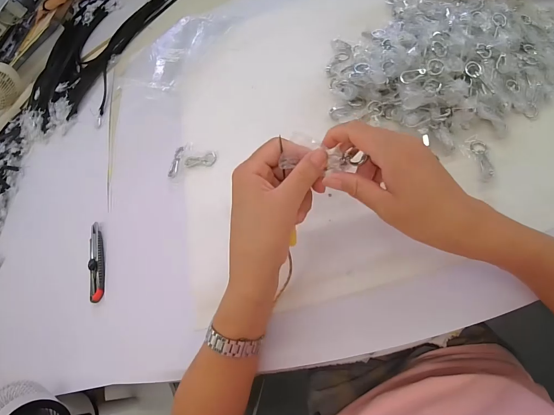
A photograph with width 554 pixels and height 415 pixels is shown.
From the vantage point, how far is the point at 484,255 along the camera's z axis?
25.5 cm

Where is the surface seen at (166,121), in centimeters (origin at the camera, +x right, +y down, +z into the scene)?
(-21.0, -16.5, 60.1)

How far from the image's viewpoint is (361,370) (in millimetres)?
472

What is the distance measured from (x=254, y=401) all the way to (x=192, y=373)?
0.869 m

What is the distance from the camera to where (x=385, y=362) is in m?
0.473

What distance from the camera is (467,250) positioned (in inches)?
10.03

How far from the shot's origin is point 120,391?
773 millimetres

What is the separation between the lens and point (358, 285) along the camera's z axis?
356 millimetres

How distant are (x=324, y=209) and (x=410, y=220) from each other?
162mm

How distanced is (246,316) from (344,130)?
0.202 metres

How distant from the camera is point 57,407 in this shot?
0.434 metres

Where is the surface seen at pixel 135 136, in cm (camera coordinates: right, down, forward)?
(-28.7, -14.7, 63.1)

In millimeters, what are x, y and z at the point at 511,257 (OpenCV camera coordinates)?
(215, 42, 251)

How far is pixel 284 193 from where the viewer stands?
0.313 meters

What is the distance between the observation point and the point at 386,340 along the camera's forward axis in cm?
33.2

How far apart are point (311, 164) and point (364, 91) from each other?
18.9 cm
